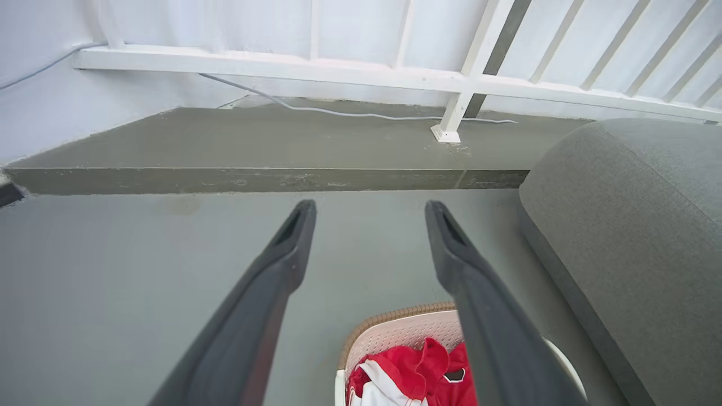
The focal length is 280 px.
**Which of these is closer to the viewer: the spot at pixel column 412, row 114 or the spot at pixel column 230, row 204?**
The spot at pixel column 230, row 204, by the look of it.

**Which one is more distant from the lens: the spot at pixel column 536, row 220 or the spot at pixel column 387, row 31?**
The spot at pixel column 387, row 31 is the more distant one.

**Distance from the spot at pixel column 387, row 31 to the spot at pixel column 230, row 204? Measure in millimeters. Roughly is fine.**
roughly 647 millimetres

**What's the z-distance of the spot at pixel column 318, row 172 from the camera? Measure in millimeters. Roughly is fine.**
That's 636 millimetres.

**What's nearer the camera in this picture, the spot at pixel column 82, row 389 or the spot at pixel column 550, row 102?**
Looks like the spot at pixel column 82, row 389.

